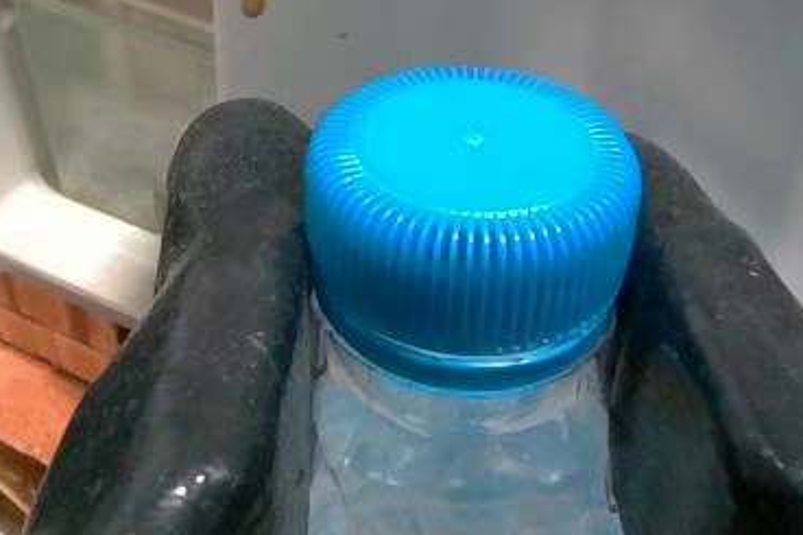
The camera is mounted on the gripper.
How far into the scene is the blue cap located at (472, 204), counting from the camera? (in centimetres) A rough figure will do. Looks like 7 centimeters.
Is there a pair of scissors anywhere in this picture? No, there are no scissors.
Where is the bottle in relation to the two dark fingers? The bottle is between the two dark fingers.
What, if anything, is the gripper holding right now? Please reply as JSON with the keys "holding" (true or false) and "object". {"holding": true, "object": "clear plastic bottle with a blue cap"}
